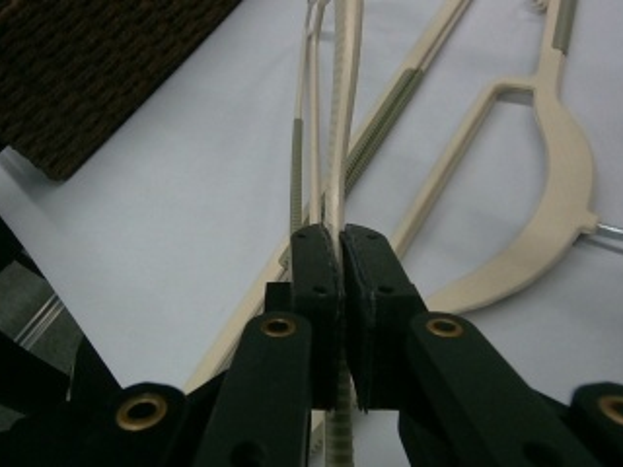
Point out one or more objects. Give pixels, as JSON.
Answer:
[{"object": "cream hanger", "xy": [333, 125]}]

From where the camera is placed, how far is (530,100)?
0.763 feet

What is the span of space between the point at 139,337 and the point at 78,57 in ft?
0.823

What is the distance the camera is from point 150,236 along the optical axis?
0.981 ft

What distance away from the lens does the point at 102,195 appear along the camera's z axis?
35.2 cm

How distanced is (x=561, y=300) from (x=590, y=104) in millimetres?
108

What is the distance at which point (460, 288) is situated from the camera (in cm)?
19.2

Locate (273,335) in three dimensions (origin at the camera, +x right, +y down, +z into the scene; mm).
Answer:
(-6, 17, 69)

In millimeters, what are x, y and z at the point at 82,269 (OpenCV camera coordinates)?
(-172, 27, 311)

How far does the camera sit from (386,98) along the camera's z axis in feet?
0.871

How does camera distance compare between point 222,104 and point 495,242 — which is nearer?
point 495,242

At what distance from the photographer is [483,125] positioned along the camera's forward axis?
0.236 meters

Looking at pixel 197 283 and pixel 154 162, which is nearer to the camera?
pixel 197 283

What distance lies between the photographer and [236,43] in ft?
1.293

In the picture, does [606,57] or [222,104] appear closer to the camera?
[606,57]

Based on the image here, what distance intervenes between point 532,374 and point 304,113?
0.214 m

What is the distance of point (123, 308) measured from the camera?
272mm

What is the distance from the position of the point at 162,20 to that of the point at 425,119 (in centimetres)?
27.4
